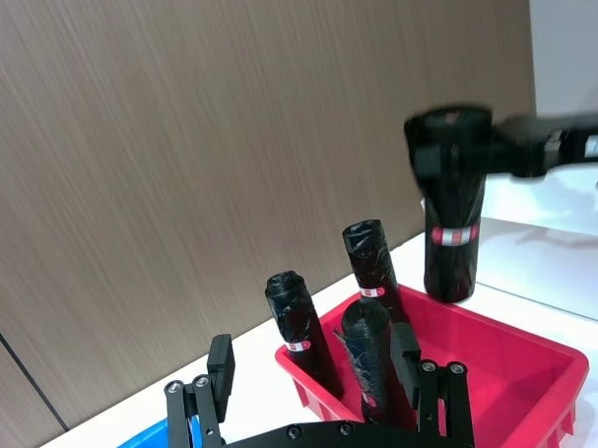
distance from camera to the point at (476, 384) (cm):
40.2
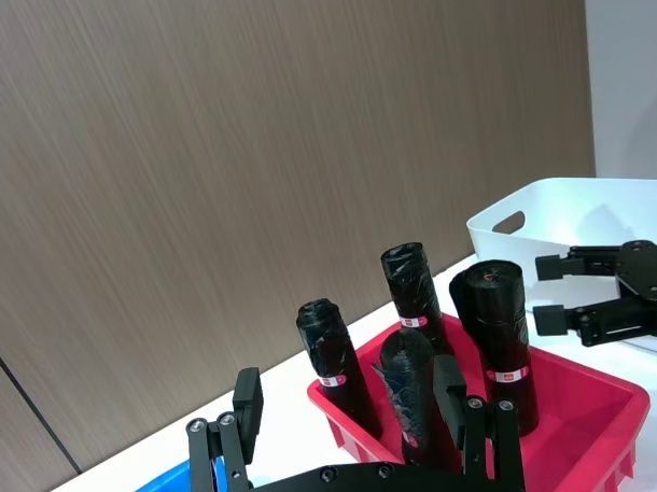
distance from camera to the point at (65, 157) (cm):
45.2
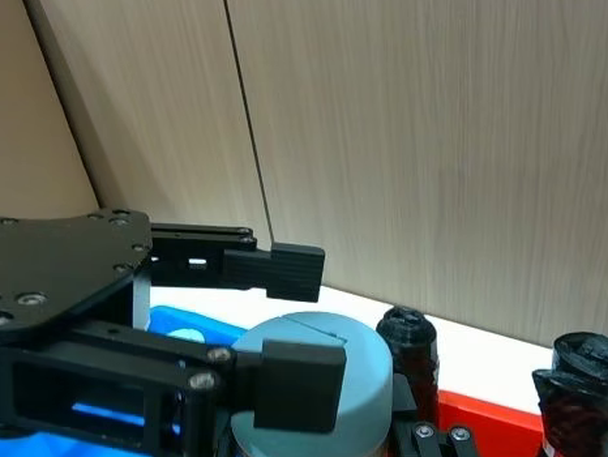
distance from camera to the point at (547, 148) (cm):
43.6
